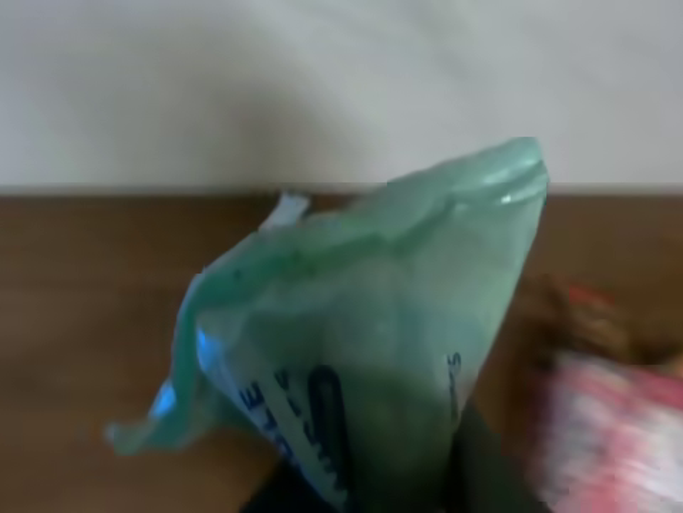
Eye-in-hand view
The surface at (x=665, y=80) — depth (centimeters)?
29 centimeters
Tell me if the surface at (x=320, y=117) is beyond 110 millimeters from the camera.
yes
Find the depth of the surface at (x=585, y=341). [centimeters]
34 centimeters
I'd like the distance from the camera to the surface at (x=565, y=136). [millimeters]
327 millimeters
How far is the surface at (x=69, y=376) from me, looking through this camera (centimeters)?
24 centimeters
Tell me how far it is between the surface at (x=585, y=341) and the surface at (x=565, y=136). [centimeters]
16 centimeters
